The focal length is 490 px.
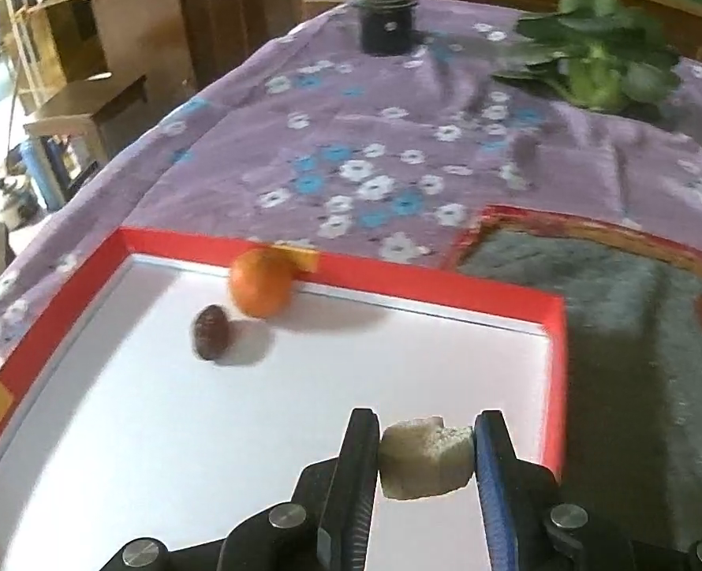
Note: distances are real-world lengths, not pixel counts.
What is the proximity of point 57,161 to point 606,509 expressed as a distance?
5.728ft

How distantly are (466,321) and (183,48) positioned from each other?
1.459m

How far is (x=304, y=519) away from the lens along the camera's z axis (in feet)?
0.252

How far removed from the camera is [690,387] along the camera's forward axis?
199 mm

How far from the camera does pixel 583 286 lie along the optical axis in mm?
248

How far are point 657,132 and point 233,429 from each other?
0.399m

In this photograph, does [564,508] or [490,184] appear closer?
[564,508]

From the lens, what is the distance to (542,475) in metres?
0.087

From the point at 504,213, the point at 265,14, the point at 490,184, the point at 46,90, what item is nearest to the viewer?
the point at 504,213

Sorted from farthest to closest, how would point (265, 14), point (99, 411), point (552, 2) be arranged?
point (265, 14) > point (552, 2) > point (99, 411)

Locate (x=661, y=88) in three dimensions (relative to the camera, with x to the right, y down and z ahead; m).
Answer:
(0.249, -0.169, 0.318)

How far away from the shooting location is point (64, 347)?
9.56 inches

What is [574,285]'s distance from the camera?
250mm

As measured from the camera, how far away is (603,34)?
329mm

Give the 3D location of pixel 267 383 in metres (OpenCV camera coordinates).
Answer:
(-0.039, 0.044, 0.218)

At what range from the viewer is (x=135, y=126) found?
1250mm

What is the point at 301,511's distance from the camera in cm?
7.9

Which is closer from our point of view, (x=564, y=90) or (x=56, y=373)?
(x=56, y=373)

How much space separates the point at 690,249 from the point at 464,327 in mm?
169

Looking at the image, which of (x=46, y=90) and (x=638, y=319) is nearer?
(x=638, y=319)

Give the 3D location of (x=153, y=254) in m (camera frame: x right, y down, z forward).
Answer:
(-0.124, -0.020, 0.285)

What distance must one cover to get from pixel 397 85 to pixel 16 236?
174.7 centimetres

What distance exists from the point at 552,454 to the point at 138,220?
302 millimetres
